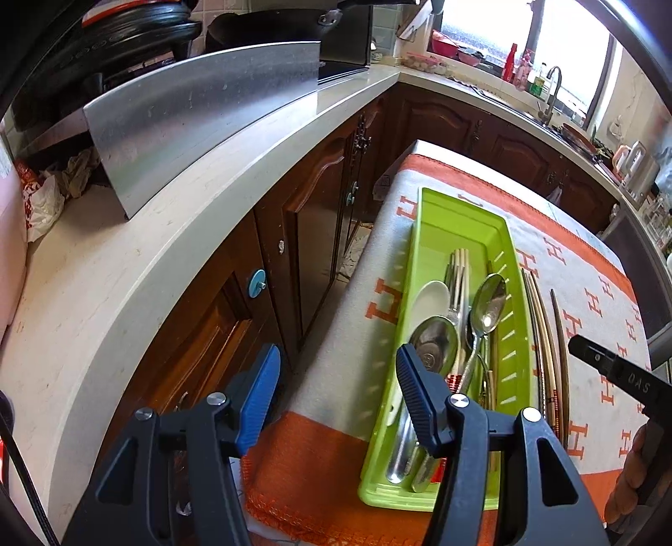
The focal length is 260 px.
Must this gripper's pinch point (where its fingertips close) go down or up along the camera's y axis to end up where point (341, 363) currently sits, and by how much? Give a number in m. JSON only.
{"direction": "down", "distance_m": 0.027}

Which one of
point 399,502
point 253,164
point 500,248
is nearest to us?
point 399,502

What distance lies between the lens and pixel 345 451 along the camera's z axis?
157 millimetres

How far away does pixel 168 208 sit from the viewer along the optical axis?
0.465 ft

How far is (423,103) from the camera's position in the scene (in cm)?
71.3

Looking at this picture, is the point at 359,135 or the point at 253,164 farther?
the point at 359,135

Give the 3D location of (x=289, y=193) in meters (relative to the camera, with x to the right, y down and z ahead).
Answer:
(-0.058, -0.116, 0.310)

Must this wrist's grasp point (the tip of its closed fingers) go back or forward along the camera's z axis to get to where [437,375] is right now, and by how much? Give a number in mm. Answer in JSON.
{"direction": "back", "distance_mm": 40}

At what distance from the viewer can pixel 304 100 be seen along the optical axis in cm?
28.8

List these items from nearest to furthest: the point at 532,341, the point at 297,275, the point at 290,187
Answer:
the point at 532,341, the point at 290,187, the point at 297,275

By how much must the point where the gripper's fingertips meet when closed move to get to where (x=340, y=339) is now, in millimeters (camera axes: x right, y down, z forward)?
(5, 10, 77)

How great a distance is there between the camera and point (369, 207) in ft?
3.47

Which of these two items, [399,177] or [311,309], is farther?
[311,309]

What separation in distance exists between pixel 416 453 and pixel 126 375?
200 mm

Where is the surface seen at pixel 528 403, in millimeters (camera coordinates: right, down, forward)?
(144, 88, 137)

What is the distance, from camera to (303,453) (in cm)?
15.3

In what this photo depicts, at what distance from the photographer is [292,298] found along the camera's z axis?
0.50m

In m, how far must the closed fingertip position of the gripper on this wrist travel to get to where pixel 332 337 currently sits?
0.08

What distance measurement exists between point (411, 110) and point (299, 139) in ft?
2.56

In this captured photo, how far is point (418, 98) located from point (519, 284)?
0.84 meters

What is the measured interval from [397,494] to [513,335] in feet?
0.54

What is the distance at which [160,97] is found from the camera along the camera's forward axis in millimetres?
110

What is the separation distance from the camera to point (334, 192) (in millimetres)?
535

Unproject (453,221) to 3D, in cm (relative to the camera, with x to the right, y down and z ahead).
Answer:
(14.5, -7.8, 28.7)

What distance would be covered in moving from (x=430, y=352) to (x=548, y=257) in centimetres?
30.8

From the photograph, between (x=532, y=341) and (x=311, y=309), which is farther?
(x=311, y=309)

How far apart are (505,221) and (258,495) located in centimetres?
36.5
